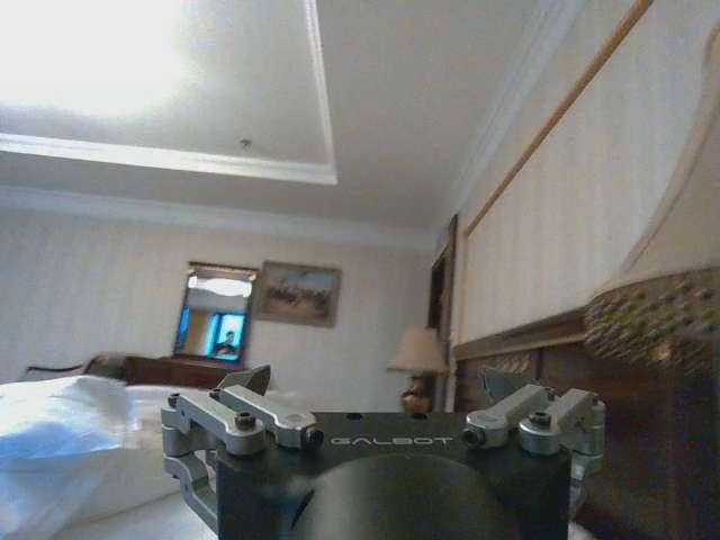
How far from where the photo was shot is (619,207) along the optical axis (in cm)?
109.7

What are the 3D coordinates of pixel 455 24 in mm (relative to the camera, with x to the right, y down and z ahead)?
(436, -1088, 1904)

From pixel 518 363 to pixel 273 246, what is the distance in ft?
10.736

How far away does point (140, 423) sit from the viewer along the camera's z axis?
1.084 metres

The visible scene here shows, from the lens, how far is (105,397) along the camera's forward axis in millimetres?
1036

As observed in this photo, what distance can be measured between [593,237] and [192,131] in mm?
2935

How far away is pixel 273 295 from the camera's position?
171.69 inches

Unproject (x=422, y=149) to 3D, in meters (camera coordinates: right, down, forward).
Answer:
(0.453, -0.838, 2.959)

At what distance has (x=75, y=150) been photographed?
3636 millimetres

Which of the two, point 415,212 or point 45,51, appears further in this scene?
point 415,212

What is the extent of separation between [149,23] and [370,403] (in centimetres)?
333.3

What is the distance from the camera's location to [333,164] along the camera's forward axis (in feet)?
10.899

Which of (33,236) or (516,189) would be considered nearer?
(516,189)

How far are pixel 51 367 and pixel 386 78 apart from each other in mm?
4108

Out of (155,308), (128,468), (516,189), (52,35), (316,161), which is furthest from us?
(155,308)

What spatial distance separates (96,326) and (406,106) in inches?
144.06

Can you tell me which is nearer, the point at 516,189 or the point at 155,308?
the point at 516,189

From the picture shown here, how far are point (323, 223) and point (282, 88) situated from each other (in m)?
1.972

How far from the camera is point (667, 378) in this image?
78.9 cm

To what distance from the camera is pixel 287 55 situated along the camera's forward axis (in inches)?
93.52

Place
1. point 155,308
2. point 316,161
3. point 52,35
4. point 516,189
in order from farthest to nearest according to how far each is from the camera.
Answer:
point 155,308, point 316,161, point 52,35, point 516,189

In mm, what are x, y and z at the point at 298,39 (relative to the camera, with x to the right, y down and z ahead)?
(-290, -1205, 2254)

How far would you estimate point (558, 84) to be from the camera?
1644 mm
